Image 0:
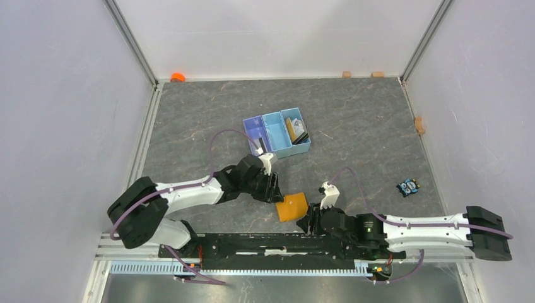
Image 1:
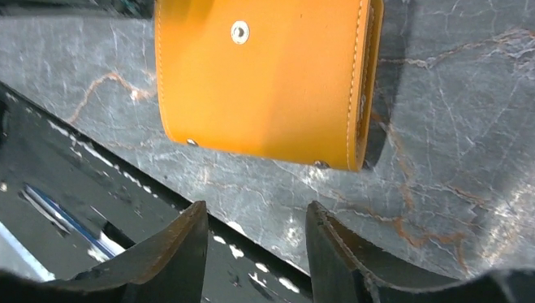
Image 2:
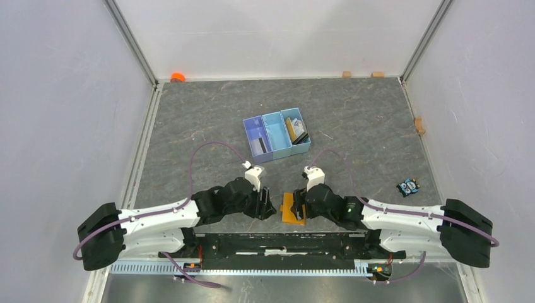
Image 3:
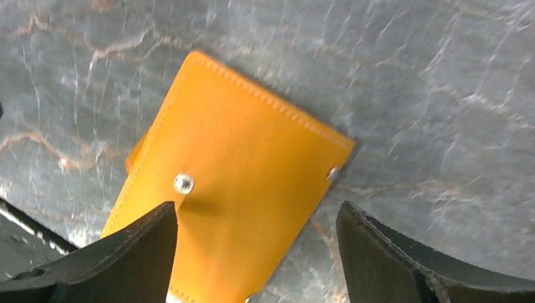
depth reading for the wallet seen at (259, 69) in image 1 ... 15 cm
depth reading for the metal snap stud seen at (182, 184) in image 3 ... 16 cm
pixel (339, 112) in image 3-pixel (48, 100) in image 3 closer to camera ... pixel (339, 112) in image 3
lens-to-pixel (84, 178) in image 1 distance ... 25 cm
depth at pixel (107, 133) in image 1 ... 24 cm
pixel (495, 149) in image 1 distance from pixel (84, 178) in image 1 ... 25 cm
